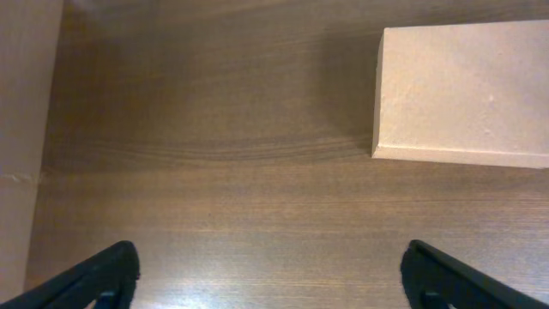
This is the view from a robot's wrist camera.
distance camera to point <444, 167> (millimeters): 362
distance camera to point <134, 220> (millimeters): 469
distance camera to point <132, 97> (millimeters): 519
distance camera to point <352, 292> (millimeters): 363
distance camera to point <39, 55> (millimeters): 566
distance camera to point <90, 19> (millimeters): 589
